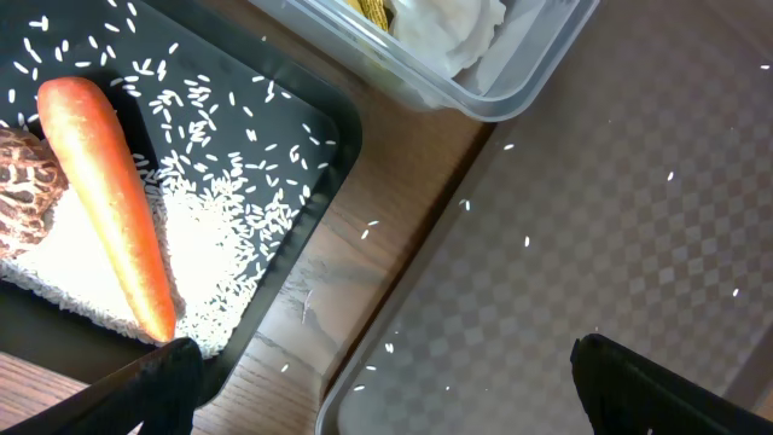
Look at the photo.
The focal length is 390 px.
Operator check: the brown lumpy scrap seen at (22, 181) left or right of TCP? left
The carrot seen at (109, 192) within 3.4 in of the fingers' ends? nope
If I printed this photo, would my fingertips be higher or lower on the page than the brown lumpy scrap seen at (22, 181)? lower
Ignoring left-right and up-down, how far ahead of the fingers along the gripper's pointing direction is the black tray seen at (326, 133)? 15.6 cm
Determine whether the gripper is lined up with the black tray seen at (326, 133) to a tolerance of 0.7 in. nope
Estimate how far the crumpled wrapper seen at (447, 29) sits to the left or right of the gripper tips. right: 3.3 cm
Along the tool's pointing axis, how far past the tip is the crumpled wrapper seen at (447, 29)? 17.4 cm
